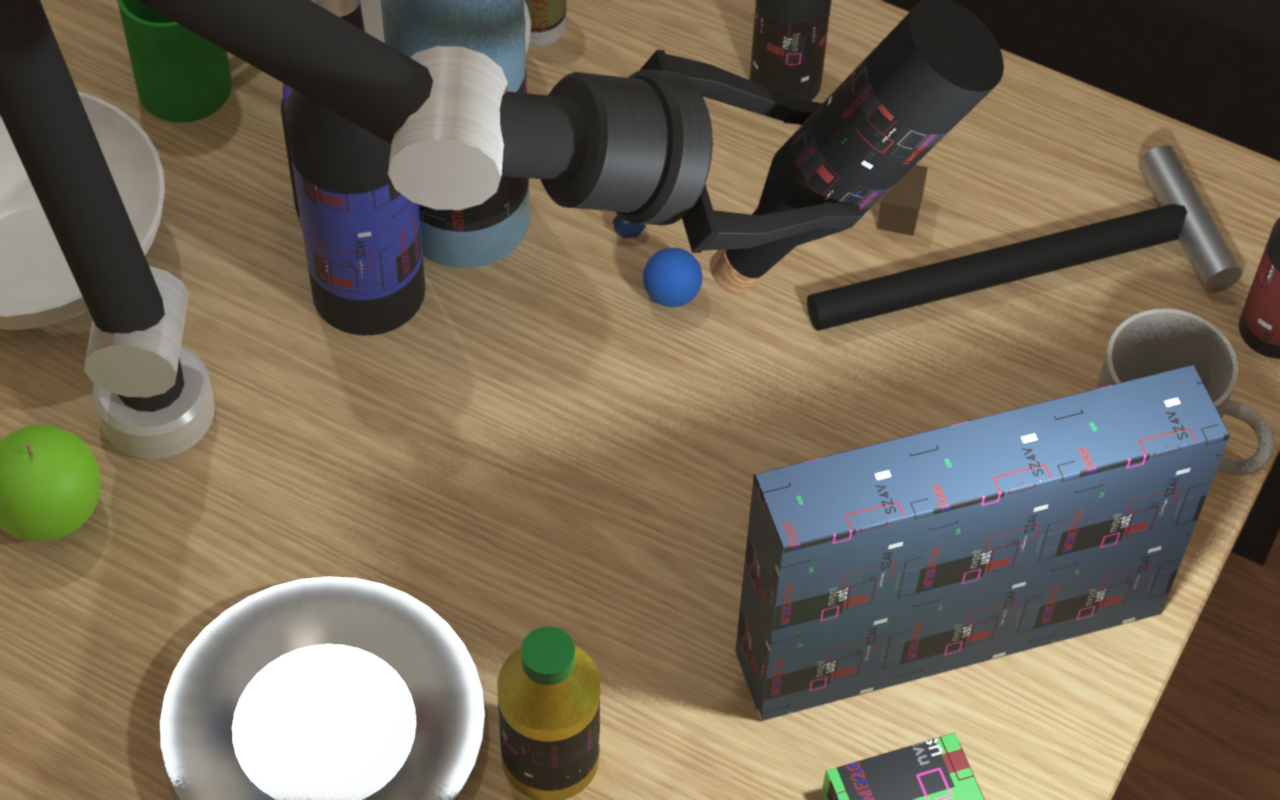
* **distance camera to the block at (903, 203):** 1.73 meters
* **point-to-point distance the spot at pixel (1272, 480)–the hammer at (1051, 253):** 0.93 meters
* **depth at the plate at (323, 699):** 1.54 meters
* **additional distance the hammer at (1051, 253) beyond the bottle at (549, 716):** 0.29 meters
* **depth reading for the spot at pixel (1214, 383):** 1.61 meters
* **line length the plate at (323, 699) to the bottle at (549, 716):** 0.18 meters
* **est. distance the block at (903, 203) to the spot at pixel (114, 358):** 0.54 meters
